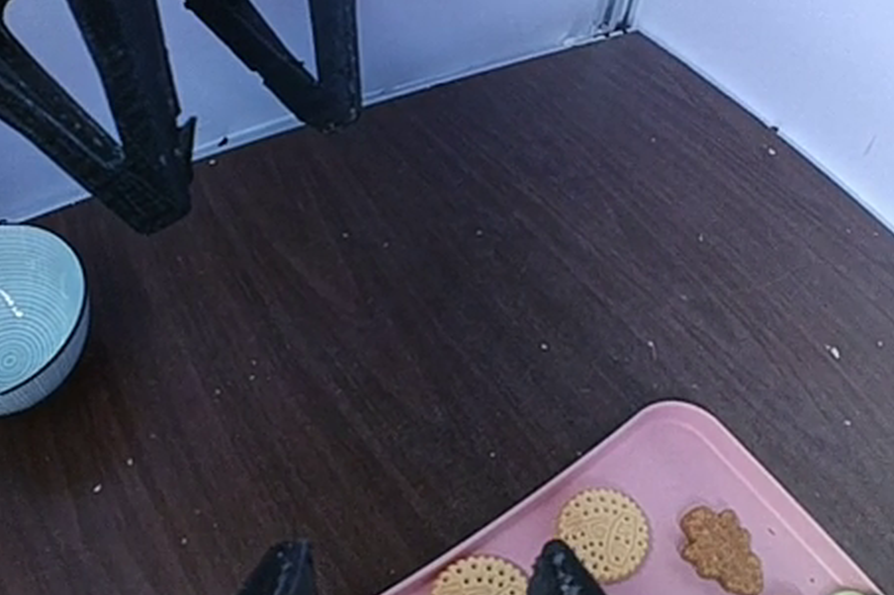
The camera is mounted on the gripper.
Measured directly from the gripper's fingertips, is the pink tray seen at (673,455) more than 500mm away? Write 1 for yes and 0 for no.
0
Relative to the round golden cookie seen at (604,524), how far left/right, up/down and forward/back is the pink tray seen at (673,455), using the camera's directions? (in millimetres)
48mm right, 19mm up, 36mm forward
